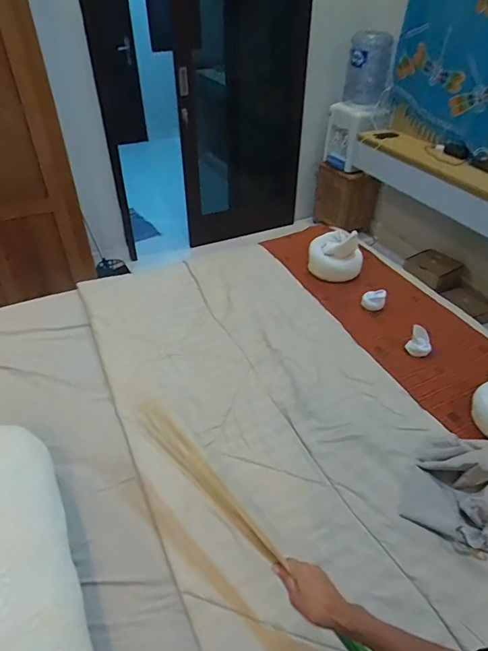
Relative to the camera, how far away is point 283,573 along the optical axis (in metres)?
0.674

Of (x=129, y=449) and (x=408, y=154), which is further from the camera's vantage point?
(x=408, y=154)

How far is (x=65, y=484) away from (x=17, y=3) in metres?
1.563

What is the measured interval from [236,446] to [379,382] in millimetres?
431

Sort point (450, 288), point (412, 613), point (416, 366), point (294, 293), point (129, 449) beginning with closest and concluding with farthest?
point (412, 613)
point (129, 449)
point (416, 366)
point (294, 293)
point (450, 288)

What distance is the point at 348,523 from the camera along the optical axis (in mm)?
892

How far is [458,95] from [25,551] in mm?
2232

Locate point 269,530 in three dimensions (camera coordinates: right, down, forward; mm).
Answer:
(55, 435, 915)

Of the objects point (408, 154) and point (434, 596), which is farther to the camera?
point (408, 154)

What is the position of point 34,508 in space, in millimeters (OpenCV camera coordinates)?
(-392, 342, 803)

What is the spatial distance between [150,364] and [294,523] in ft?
1.872

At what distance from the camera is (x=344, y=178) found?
2682 millimetres

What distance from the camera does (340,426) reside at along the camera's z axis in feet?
3.448

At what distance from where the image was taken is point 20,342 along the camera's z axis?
1333mm

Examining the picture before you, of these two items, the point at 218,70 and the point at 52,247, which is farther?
the point at 218,70

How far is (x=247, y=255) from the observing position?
1.587 metres

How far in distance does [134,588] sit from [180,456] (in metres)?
0.271

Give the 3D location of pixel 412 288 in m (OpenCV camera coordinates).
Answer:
(0.572, -0.127, 1.457)

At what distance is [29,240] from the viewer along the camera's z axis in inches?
77.44

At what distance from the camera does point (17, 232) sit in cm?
193.1

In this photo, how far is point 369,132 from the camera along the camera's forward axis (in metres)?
2.361

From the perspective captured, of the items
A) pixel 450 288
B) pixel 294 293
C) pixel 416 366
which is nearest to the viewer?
pixel 416 366

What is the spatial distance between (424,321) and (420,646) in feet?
3.068
